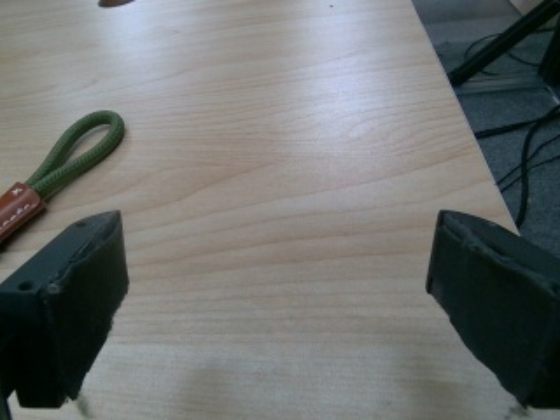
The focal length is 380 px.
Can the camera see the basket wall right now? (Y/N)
N.
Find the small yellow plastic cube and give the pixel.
This photo doesn't show any small yellow plastic cube.
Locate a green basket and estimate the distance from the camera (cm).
I'd need a view that shows the green basket, and this one doesn't.
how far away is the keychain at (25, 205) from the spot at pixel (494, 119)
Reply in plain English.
Just about 129.2 cm.
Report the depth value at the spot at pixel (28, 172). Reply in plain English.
Maybe 19.2 cm.
